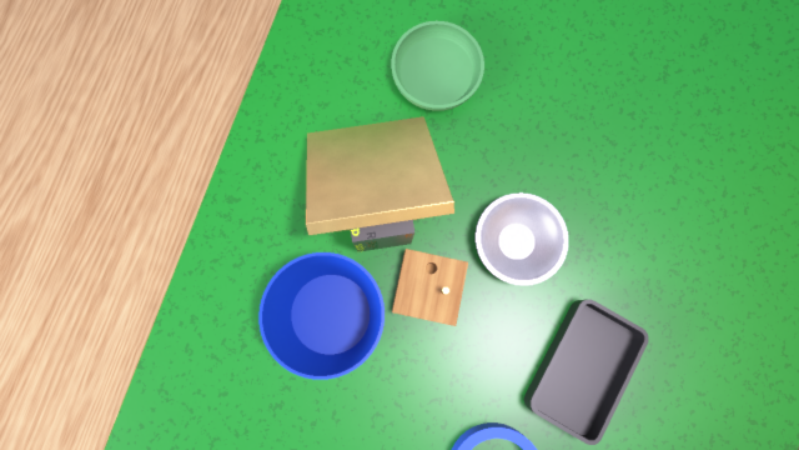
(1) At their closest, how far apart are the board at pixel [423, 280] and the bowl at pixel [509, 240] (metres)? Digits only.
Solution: 0.014
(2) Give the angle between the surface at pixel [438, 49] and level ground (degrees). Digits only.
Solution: 0
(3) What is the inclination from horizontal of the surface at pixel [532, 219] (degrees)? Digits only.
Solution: 27
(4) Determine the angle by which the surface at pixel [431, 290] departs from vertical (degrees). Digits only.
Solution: 90
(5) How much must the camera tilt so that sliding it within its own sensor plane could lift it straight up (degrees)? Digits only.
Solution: 81
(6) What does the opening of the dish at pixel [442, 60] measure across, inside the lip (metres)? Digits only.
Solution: 0.098
